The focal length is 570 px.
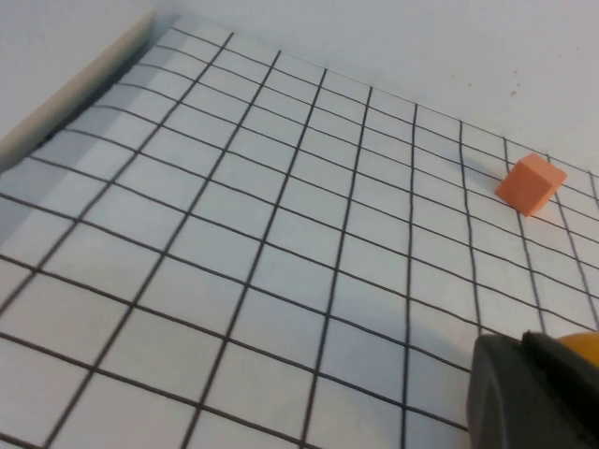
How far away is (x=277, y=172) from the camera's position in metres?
0.42

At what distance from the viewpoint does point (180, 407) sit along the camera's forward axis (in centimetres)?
25.7

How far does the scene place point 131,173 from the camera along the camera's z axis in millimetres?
366

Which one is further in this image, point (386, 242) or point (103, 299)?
point (386, 242)

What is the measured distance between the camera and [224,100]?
47.9cm

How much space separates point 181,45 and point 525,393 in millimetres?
504

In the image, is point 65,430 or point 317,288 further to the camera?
point 317,288

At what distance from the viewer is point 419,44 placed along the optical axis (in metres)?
0.57

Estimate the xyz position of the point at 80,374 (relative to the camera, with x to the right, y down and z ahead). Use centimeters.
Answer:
(-9.8, 6.4, 25.3)

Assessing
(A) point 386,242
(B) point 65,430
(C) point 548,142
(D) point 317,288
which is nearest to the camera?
(B) point 65,430

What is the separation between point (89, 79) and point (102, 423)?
0.31 metres

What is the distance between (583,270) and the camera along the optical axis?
0.47 metres

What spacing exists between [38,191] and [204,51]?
0.851 ft

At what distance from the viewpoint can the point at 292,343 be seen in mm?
304

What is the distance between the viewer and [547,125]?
59.8cm

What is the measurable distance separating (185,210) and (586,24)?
0.42 m

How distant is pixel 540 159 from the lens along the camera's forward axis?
51.4 centimetres

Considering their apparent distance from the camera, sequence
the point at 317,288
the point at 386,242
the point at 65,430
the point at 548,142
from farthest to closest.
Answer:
the point at 548,142
the point at 386,242
the point at 317,288
the point at 65,430

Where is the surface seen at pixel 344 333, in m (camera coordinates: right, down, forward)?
(0.024, 0.059, 0.323)

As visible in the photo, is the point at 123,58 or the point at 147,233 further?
the point at 123,58

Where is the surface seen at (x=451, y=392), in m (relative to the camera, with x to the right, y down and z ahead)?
(0.083, 0.091, 0.319)

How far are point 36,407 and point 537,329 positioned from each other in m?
0.31

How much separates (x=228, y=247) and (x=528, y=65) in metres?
0.39
